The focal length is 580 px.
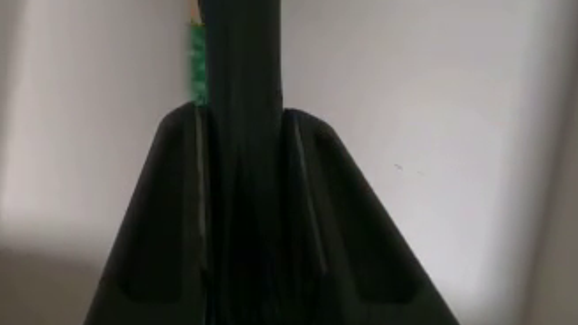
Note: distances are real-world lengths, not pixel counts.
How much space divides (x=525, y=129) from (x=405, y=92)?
78 millimetres

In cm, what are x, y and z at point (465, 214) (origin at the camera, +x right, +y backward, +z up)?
(11.0, -39.0, -3.3)

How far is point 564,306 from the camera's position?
0.34m

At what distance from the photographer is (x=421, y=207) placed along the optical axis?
1.275 ft

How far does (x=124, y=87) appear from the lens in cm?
35.5

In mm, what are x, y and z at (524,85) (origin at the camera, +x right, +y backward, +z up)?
(145, -386, 49)

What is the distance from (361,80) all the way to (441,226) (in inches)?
4.23

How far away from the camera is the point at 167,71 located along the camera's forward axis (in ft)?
1.17

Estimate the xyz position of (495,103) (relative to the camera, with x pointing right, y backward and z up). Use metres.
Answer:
(0.128, -0.386, 0.038)

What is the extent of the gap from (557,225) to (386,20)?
158mm

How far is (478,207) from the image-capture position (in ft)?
1.28

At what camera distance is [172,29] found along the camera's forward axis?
35.1cm

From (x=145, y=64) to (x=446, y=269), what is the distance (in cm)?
23.4

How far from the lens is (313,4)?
37.3cm

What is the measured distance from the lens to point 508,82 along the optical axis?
0.39 meters

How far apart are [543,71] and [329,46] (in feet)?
0.44

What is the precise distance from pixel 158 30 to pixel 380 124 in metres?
0.15

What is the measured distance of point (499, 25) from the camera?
38.1 centimetres
